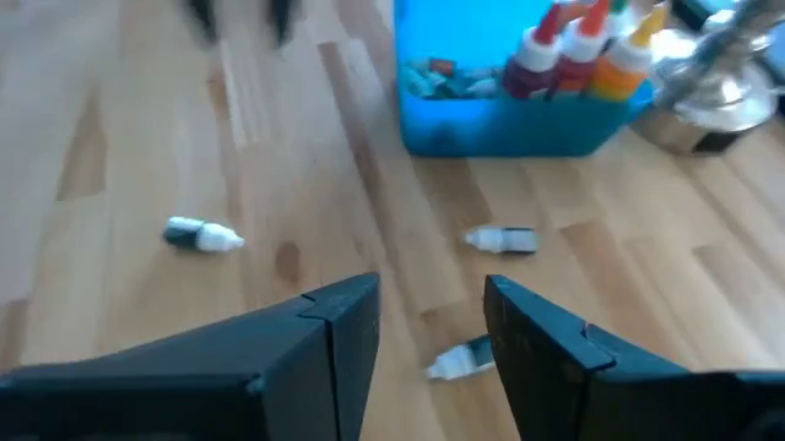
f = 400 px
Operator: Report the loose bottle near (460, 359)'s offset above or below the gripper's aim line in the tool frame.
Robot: 10.3 cm down.
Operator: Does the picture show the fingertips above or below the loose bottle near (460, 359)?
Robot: Above.
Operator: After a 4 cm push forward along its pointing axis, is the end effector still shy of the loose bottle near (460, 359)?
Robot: Yes.
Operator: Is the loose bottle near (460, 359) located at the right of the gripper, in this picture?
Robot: Yes.
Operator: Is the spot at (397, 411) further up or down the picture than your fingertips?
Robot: Down.
